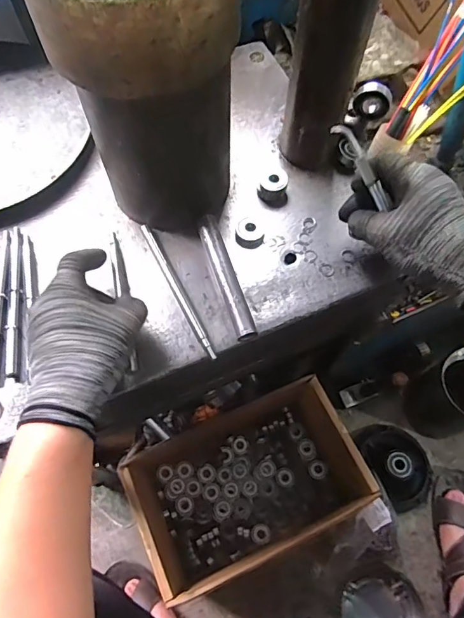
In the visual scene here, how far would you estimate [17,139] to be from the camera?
52.3cm

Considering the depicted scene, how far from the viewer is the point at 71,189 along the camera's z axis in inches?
20.63

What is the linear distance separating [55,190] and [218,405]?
0.444 meters

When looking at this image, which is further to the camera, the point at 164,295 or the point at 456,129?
the point at 456,129

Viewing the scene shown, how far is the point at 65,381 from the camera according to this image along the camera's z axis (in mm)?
331

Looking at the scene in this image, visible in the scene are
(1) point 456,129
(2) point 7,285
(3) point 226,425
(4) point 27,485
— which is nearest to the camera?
(4) point 27,485

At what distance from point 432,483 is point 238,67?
735 millimetres

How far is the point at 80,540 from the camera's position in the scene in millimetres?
324

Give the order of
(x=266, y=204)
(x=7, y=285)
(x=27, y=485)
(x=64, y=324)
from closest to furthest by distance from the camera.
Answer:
(x=27, y=485) < (x=64, y=324) < (x=7, y=285) < (x=266, y=204)

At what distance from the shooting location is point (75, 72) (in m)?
0.317

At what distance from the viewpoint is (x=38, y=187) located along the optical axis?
19.55 inches

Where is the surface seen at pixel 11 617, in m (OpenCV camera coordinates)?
(-0.132, 0.185, 0.269)

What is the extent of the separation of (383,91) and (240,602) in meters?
0.757

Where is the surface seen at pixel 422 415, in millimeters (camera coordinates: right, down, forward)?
(352, 199, 860)

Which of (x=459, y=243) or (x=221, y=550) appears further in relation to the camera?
(x=221, y=550)

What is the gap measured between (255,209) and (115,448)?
0.514m

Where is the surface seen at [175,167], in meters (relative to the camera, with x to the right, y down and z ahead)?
(-0.051, -0.126, 0.412)

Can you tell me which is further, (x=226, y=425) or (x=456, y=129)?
(x=226, y=425)

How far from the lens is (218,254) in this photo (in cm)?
46.6

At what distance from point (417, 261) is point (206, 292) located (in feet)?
0.649

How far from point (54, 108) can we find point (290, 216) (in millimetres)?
306

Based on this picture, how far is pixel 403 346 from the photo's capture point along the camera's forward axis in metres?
0.845

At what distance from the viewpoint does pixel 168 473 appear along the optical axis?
0.785 metres
